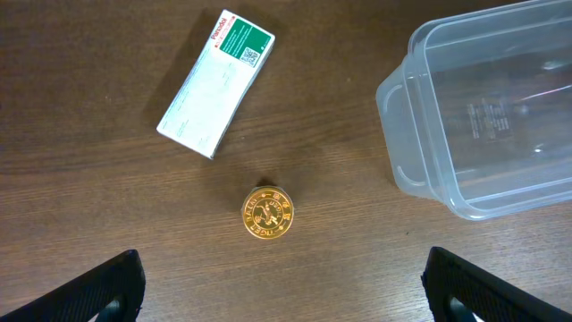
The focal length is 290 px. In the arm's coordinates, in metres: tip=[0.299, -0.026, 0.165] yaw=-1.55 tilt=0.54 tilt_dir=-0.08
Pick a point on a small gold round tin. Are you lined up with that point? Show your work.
Small gold round tin: pixel (267, 213)
Where the gripper would land: (276, 220)
Error right in the image: about -0.006 m
Error up in the image: about 0.005 m
Image right, in the arm's axes = (cos(yaw), sin(yaw)) = (cos(-1.55), sin(-1.55)) = (0.021, -1.000)
Image up, in the arm's axes = (-sin(yaw), cos(yaw)) = (1.000, 0.021)
Move = error right * image right + error up * image up = -0.006 * (0.021, -1.000) + 0.005 * (1.000, 0.021) = (0.005, 0.006) m
New position = tip + move = (0.299, -0.026) + (0.005, 0.006) = (0.304, -0.020) m
Distance to move = sqrt(0.005^2 + 0.006^2) = 0.008 m
Lined up (within 0.02 m)? 0.008 < 0.02, so yes
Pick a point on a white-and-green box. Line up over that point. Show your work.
White-and-green box: pixel (216, 82)
Where the gripper would land: (276, 220)
Error right in the image: about -0.051 m
Error up in the image: about 0.112 m
Image right, in the arm's axes = (cos(yaw), sin(yaw)) = (cos(-1.55), sin(-1.55)) = (0.021, -1.000)
Image up, in the arm's axes = (-sin(yaw), cos(yaw)) = (1.000, 0.021)
Move = error right * image right + error up * image up = -0.051 * (0.021, -1.000) + 0.112 * (1.000, 0.021) = (0.111, 0.053) m
New position = tip + move = (0.299, -0.026) + (0.111, 0.053) = (0.410, 0.027) m
Distance to move = sqrt(0.111^2 + 0.053^2) = 0.123 m
Lined up before moving (within 0.02 m)? 0.123 >= 0.02, so no
